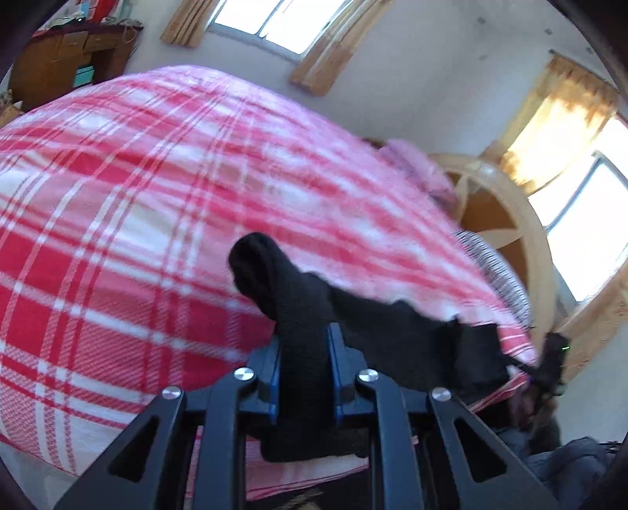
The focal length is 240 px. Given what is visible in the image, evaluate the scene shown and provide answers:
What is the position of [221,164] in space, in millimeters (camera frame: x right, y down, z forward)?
(-116, -141, 292)

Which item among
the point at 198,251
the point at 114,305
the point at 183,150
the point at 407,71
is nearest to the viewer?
the point at 114,305

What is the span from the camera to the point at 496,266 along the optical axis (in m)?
0.891

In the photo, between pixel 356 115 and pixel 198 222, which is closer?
pixel 198 222

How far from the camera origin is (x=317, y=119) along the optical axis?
114.7cm

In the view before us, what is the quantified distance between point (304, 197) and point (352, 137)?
1235 mm

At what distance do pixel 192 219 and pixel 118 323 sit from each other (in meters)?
0.120

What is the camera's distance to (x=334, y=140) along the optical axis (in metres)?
0.902

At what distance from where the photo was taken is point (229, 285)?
18.7cm

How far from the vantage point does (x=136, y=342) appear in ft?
0.373

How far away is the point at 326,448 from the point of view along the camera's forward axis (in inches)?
4.13

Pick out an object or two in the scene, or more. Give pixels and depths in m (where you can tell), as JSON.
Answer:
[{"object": "wooden headboard", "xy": [506, 220], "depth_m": 1.091}, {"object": "pants", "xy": [298, 314]}]

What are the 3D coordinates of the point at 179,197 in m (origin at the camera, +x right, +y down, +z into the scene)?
(-0.125, -0.069, 0.207)

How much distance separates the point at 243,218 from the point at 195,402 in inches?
8.24

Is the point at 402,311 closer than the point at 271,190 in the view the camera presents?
Yes

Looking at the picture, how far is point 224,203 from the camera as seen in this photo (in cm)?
24.6

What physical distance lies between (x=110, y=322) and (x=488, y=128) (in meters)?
2.253

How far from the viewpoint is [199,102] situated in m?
0.426
